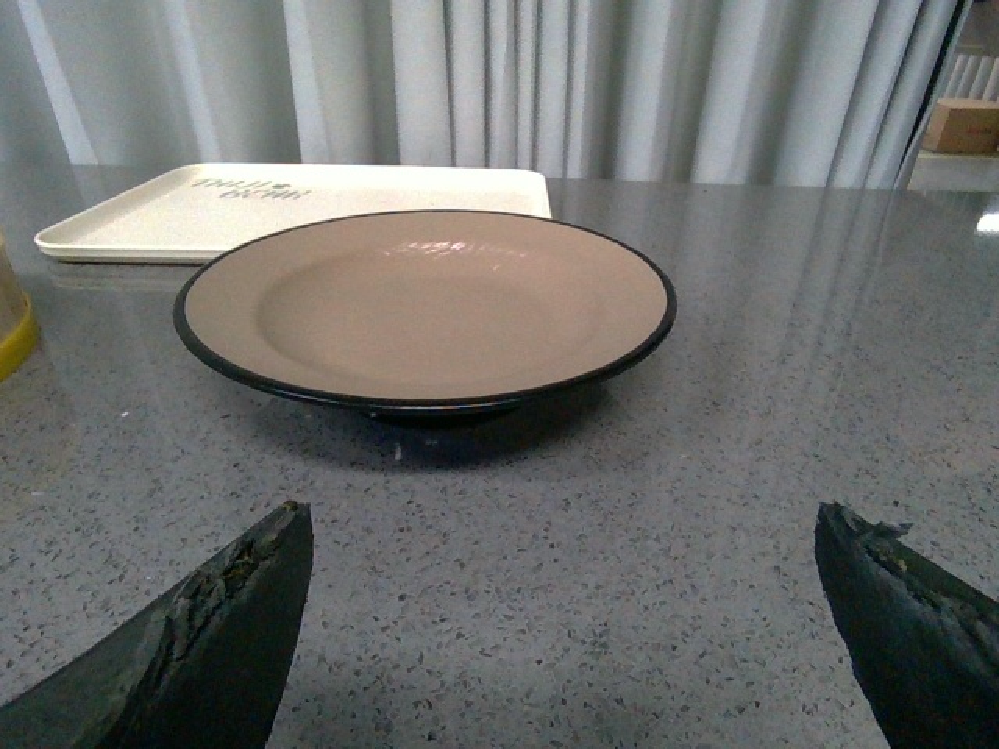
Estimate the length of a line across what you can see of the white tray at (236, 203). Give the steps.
True size ≈ 43.7 cm
Edge pixels: (37, 234), (529, 170)
Apparent size = sqrt((529 - 37)^2 + (234 - 170)^2) = 496 px
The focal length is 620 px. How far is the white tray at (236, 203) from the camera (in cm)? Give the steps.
Distance = focal length * true size / apparent size = 620 * 43.7 / 496 = 54.6 cm
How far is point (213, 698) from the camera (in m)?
0.074
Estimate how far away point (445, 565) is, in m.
0.209
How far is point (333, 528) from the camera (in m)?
0.223
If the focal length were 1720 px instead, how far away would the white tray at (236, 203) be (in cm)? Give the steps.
Distance = focal length * true size / apparent size = 1720 * 43.7 / 496 = 151.5 cm
